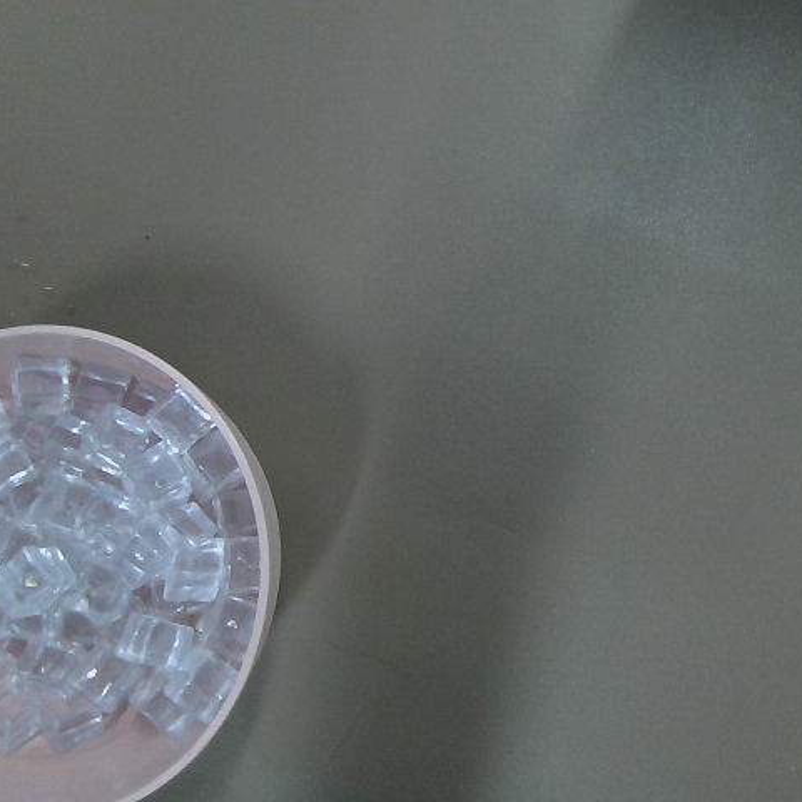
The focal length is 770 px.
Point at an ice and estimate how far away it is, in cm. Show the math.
Location: (179, 421)
Endpoints: (160, 401), (196, 438)
Size in pixels = √((196 - 160)² + (438 - 401)²) = 52 px
Physical size ≈ 2.2 cm
Depth = focal length · physical size / size in pixels = 770 · 2.2 / 52 = 32.6 cm
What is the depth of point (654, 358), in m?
0.384
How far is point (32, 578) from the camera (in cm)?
32.8
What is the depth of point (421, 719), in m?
0.381
